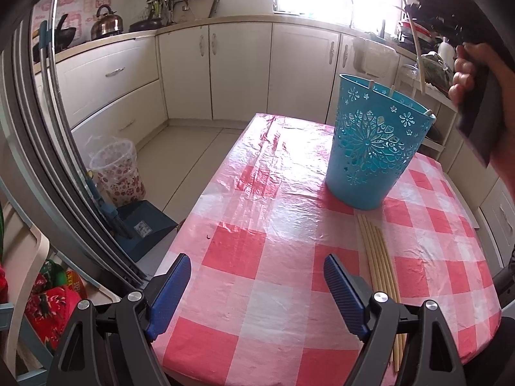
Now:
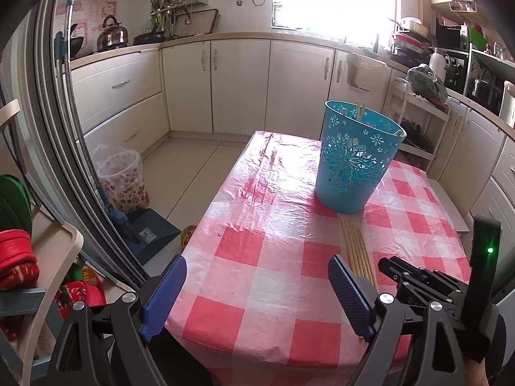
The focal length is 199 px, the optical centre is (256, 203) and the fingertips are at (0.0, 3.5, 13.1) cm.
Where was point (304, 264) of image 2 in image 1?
[315, 275]
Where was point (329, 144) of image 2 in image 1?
[346, 124]
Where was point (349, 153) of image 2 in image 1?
[372, 135]
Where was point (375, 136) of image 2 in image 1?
[405, 114]
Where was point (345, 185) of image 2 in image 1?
[366, 175]
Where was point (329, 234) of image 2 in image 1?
[345, 235]
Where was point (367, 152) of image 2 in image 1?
[395, 135]
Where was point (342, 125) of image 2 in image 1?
[363, 100]
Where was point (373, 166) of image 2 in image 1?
[399, 152]
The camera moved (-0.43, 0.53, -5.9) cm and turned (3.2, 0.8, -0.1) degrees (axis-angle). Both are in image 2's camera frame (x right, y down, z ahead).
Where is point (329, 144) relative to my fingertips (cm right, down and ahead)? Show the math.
Same point in image 1: (346, 124)
Lens distortion: too large to triangulate
Depth by eye ≈ 26.9 cm
Right of the camera ≈ 10.7 cm
Down from the camera ≈ -8.7 cm
Offset = (right, down, depth) - fingertips = (10.7, -8.7, 26.9) - (0.0, 3.5, 13.1) = (10.7, -12.2, 13.8) cm
Between the fingers? no
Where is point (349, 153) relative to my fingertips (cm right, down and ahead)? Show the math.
Same point in image 1: (372, 135)
Lens distortion: too large to triangulate
Depth by eye ≈ 24.2 cm
Right of the camera ≈ 12.6 cm
Down from the camera ≈ -6.8 cm
Offset = (right, down, depth) - fingertips = (12.6, -6.8, 24.2) - (0.0, 3.5, 13.1) = (12.6, -10.3, 11.1) cm
Between the fingers? no
